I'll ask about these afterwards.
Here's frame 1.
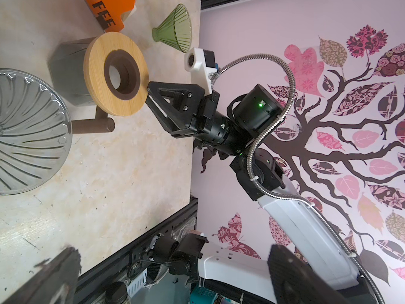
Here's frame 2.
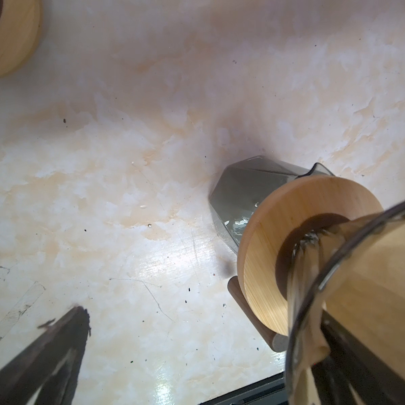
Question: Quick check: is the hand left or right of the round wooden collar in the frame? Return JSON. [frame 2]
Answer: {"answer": "left"}

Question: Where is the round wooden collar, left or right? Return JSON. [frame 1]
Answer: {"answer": "left"}

